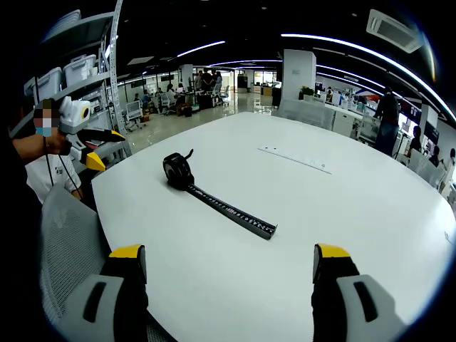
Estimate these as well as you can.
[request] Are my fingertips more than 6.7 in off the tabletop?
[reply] No
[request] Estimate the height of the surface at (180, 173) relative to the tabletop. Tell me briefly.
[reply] Its height is 2.0 in.
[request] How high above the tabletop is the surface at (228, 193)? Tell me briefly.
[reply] Its height is 0.0 in.
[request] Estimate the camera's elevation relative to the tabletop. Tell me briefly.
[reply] The camera is at 9.8 in.
